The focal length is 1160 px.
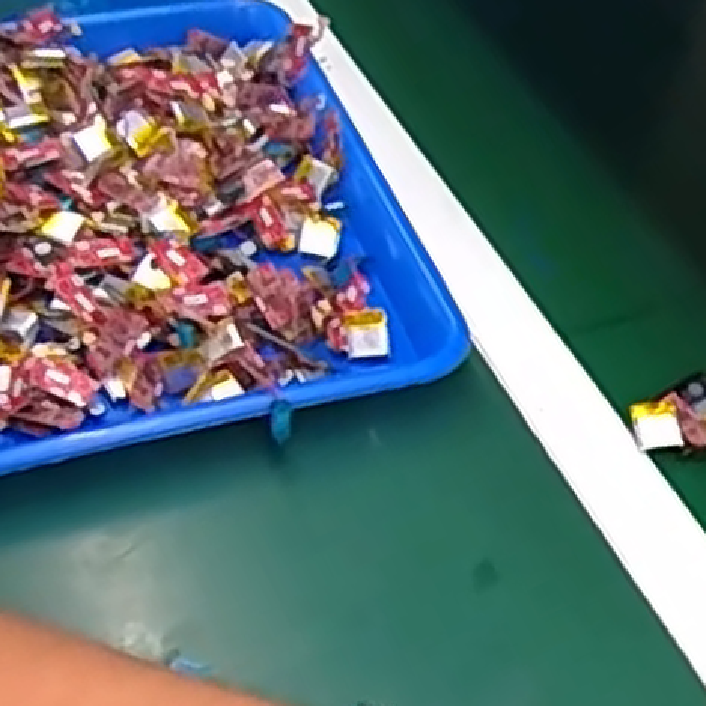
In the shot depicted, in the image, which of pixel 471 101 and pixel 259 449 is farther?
pixel 471 101

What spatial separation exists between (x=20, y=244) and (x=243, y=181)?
0.120 metres

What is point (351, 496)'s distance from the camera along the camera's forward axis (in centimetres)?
48.5

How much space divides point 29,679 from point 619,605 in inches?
8.66

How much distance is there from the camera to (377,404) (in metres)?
0.509

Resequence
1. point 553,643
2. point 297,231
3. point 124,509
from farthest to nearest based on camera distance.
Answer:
point 297,231 → point 124,509 → point 553,643

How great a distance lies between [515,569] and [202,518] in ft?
0.430

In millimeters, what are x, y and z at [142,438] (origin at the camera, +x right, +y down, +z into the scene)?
(-88, 36, 483)

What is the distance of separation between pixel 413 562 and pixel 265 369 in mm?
109

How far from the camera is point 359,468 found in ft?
1.617

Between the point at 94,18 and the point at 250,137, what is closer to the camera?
the point at 250,137

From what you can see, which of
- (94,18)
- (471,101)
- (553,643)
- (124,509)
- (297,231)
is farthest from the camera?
(471,101)

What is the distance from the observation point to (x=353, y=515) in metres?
0.479

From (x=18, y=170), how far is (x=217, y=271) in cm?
10.8

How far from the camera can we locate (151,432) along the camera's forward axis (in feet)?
1.548

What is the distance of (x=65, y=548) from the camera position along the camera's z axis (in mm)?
469

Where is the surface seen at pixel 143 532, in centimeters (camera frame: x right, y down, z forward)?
(-8.6, 7.4, 47.4)

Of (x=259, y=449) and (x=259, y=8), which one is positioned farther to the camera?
(x=259, y=8)

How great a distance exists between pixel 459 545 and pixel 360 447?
0.213 ft

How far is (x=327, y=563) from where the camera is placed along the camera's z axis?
0.466 meters

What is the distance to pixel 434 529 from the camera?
0.470 meters

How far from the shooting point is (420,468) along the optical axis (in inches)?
19.25

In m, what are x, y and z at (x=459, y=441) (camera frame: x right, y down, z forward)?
(0.046, 0.038, 0.493)
